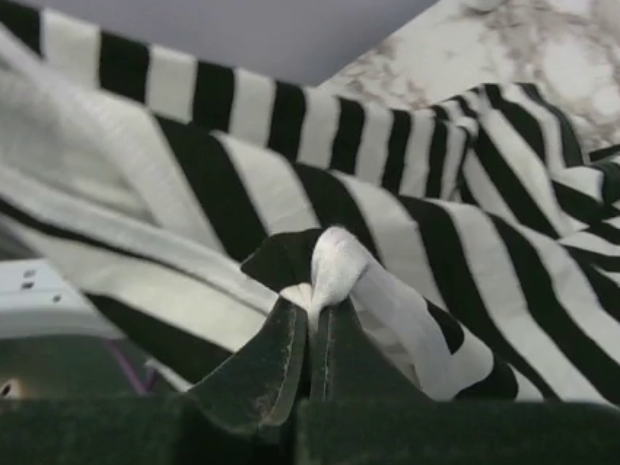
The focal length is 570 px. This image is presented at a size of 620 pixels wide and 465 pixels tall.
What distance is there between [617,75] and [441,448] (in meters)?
0.532

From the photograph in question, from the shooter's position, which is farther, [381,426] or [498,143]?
[498,143]

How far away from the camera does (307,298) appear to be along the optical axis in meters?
0.128

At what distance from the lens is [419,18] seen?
64.2cm

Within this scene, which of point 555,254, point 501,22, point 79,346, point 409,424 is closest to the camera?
point 409,424

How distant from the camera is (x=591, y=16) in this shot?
517 mm

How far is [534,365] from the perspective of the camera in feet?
1.048

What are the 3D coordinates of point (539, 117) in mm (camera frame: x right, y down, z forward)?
(180, -91, 438)

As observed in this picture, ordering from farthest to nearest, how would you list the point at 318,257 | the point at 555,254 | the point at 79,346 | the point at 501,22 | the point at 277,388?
the point at 79,346 → the point at 501,22 → the point at 555,254 → the point at 318,257 → the point at 277,388

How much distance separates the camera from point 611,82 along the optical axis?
473 millimetres

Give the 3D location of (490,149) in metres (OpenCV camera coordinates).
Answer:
(0.143, -0.066, 0.445)

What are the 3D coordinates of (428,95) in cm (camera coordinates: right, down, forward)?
(12.1, -14.0, 57.8)

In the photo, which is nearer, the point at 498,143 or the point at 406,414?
the point at 406,414

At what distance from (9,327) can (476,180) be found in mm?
381

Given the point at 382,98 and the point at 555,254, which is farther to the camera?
the point at 382,98

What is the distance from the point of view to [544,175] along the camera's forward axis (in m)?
0.419

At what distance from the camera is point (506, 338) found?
1.055 ft

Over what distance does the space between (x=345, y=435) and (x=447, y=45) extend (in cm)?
61.9

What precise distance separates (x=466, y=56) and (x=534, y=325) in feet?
1.127

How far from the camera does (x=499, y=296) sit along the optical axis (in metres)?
0.319

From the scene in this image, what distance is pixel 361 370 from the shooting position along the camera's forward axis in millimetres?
87
